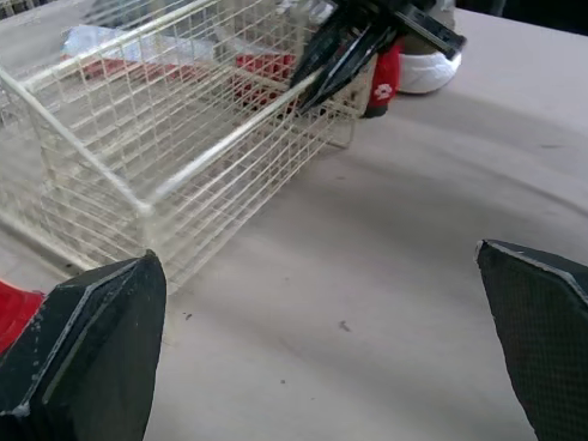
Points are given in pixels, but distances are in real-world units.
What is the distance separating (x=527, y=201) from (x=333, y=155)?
0.521 feet

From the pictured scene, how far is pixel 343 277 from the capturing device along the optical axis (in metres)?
0.308

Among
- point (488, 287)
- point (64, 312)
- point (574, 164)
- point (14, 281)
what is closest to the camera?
point (64, 312)

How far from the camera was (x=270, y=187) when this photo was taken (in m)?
0.367

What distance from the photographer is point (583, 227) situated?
358 mm

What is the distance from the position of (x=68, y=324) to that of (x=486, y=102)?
0.506 m

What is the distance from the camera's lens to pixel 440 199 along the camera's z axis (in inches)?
14.69

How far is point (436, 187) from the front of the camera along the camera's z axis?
38.3cm

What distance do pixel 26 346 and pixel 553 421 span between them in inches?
3.14

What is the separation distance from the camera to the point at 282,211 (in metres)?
0.352

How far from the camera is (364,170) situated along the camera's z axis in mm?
394

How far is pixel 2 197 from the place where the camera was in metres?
0.322

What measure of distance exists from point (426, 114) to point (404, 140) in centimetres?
5.8

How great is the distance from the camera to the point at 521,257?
3.38 inches

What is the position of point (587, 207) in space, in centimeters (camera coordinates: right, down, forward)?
(23.0, -1.0, 37.5)

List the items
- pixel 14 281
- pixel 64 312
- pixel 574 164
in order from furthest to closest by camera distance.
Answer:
pixel 574 164 > pixel 14 281 > pixel 64 312

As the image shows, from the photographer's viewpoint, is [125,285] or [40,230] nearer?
[125,285]

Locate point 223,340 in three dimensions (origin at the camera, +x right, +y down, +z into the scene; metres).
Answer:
(-0.040, 0.069, 0.267)

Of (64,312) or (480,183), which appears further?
(480,183)

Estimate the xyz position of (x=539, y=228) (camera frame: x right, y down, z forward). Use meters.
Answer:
(0.182, 0.006, 0.355)

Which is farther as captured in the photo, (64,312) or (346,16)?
(346,16)

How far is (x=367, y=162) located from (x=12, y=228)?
10.94 inches

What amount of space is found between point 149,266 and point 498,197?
1.143 feet
